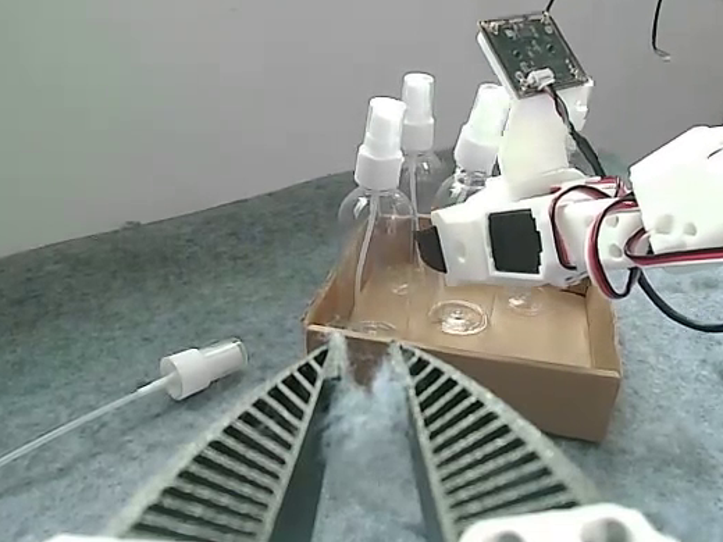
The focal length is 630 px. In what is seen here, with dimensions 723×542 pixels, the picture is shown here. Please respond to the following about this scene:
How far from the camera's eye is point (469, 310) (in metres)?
0.404

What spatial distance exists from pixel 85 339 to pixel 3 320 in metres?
0.057

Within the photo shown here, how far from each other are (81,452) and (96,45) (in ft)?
0.911

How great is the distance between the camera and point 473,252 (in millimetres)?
278

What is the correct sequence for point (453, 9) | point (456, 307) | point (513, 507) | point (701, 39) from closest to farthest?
point (513, 507) < point (456, 307) < point (453, 9) < point (701, 39)

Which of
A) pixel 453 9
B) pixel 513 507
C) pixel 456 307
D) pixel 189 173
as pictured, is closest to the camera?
pixel 513 507

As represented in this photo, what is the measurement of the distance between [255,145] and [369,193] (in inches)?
9.84

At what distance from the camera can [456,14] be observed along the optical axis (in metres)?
0.614

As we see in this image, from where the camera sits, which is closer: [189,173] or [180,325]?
[180,325]

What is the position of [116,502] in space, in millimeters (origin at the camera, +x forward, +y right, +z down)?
(272, -104, 99)

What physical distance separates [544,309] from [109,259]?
0.995 feet

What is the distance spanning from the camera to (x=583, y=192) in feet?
0.767

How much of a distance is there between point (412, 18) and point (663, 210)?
441 millimetres

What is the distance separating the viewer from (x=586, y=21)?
2.347 feet

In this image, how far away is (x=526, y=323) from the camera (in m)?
0.394

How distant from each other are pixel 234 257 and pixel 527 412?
24.5cm

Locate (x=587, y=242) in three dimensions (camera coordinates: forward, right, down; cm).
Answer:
(21.7, 7.9, -1.0)

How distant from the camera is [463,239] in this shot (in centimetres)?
28.2

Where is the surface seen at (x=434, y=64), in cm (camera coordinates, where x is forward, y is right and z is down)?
(62.5, 7.3, -20.7)

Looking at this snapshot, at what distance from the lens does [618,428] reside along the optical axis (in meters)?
0.316

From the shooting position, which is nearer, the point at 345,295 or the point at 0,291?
the point at 345,295

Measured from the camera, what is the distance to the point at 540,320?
397mm

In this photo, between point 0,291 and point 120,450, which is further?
point 0,291
